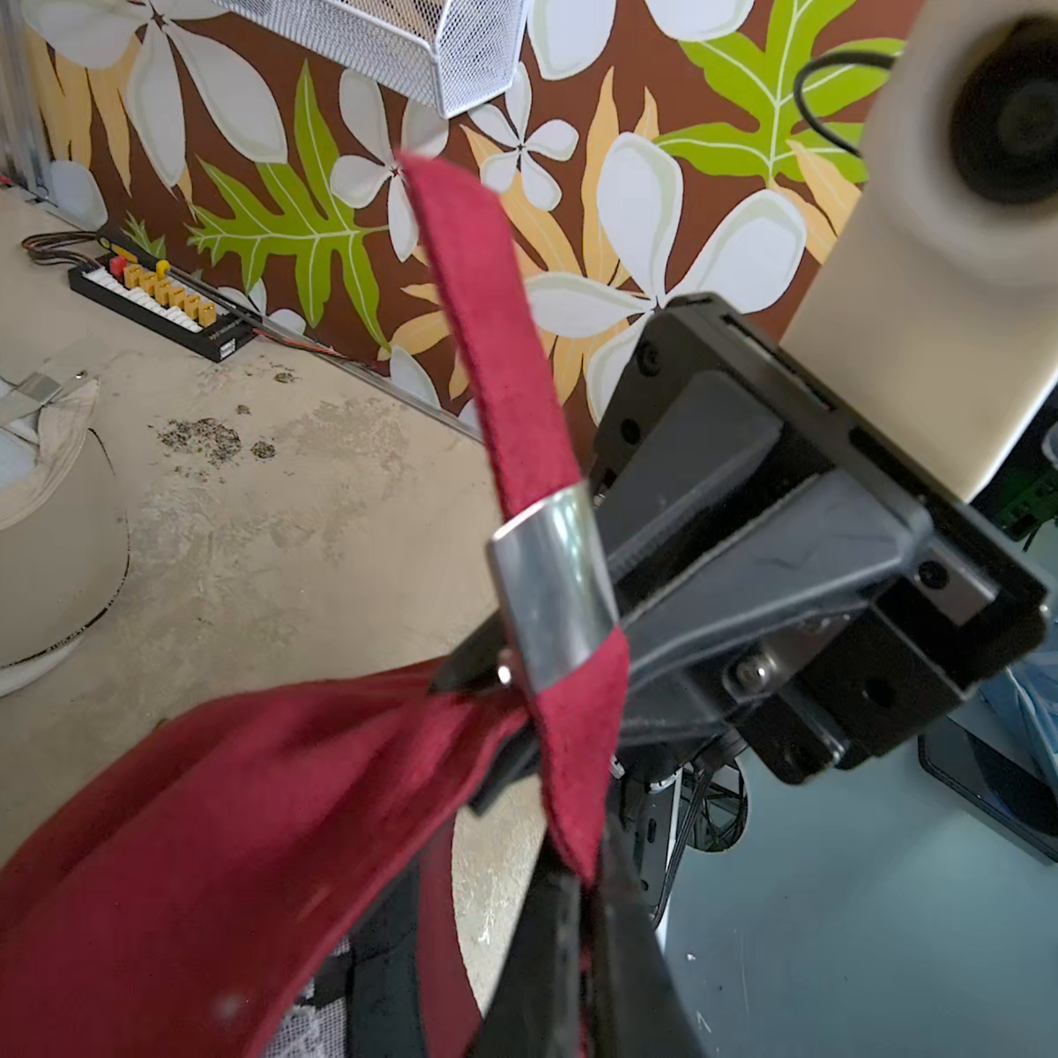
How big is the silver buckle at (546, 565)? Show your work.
Actual size ≈ 2.0 cm
Endpoints: (532, 505), (571, 672)
Size in the image = √((571 − 532)² + (672 − 505)²) = 171 px
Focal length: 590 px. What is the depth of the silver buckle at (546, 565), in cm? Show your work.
Distance from the camera = focal length × actual size ÷ size in the image = 590 × 2.0 ÷ 171 = 6.9 cm
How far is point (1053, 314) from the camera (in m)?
0.090
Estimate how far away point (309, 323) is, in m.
0.678
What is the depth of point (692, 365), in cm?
12.9
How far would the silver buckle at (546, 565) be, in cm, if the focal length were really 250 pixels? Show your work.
Distance from the camera = focal length × actual size ÷ size in the image = 250 × 2.0 ÷ 171 = 2.9 cm
